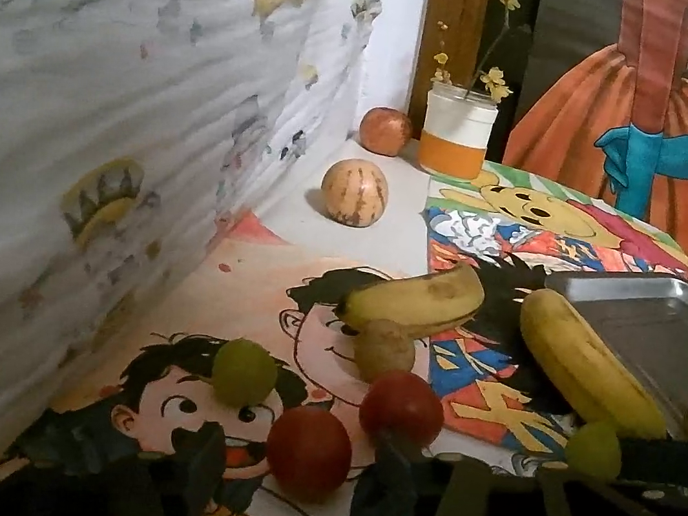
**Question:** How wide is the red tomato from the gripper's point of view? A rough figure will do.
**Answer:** 3 cm

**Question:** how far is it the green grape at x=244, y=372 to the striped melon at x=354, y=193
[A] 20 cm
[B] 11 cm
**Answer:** A

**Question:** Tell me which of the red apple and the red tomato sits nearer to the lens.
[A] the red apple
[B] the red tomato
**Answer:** B

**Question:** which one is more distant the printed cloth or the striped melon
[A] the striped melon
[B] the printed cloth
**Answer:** A

